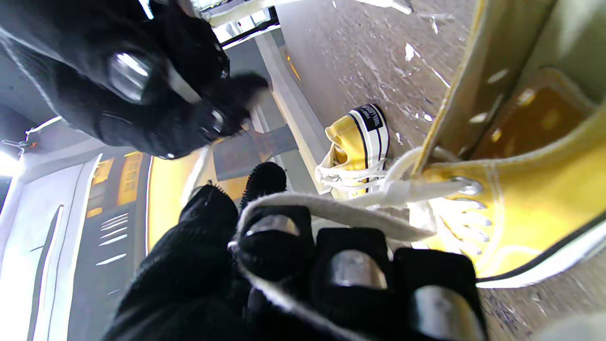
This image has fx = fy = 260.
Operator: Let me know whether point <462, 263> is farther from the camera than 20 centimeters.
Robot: no
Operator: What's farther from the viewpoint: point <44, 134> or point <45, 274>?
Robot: point <44, 134>
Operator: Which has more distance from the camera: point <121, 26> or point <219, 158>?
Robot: point <219, 158>
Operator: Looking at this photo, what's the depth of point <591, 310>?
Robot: 12.9 centimeters
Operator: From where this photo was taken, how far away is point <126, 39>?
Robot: 10.6 centimeters
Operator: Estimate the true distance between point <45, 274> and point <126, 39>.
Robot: 82.8 centimeters
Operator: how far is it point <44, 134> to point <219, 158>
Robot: 73.5 centimeters
